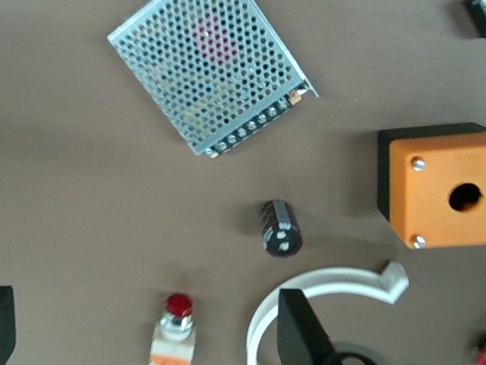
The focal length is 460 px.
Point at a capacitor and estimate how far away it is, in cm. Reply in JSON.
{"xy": [281, 231], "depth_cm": 34.4}
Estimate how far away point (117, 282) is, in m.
0.425
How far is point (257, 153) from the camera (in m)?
0.380
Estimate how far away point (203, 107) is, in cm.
33.4
